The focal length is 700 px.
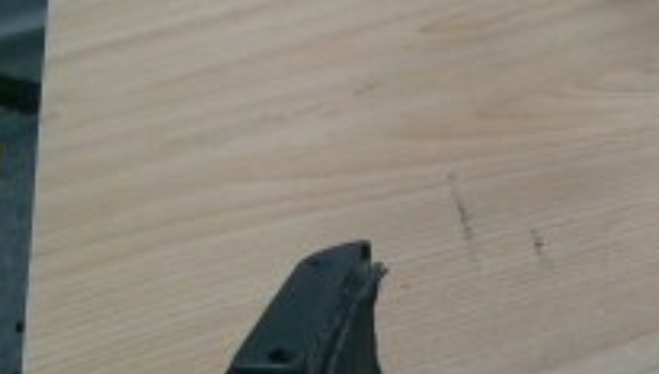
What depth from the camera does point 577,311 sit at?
0.201 m

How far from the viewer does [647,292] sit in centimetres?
19.8

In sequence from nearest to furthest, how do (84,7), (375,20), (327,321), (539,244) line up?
1. (327,321)
2. (539,244)
3. (375,20)
4. (84,7)

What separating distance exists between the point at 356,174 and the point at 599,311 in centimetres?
10.1

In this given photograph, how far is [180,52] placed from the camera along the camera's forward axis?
32.5 centimetres

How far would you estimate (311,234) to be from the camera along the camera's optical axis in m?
0.245

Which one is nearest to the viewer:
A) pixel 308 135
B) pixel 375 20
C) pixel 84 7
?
pixel 308 135

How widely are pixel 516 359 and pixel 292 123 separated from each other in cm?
13.3

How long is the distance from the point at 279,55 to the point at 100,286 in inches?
4.69

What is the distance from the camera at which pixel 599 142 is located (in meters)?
0.239

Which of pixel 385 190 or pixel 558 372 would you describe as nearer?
pixel 558 372

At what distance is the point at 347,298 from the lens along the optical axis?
3.58 inches

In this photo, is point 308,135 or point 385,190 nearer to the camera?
point 385,190

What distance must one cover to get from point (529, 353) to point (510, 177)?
0.068 metres

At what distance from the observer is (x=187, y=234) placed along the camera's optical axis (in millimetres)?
259

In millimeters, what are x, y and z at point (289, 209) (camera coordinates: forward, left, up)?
(255, 13, -8)

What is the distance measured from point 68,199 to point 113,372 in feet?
0.264

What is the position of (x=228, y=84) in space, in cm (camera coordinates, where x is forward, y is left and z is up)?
(30.4, 3.9, 4.1)

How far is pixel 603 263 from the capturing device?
0.209m

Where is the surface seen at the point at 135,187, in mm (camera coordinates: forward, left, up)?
(280, 70, -1)

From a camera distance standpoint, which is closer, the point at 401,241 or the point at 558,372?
the point at 558,372

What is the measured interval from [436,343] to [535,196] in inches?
2.50

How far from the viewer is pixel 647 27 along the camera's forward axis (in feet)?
0.882
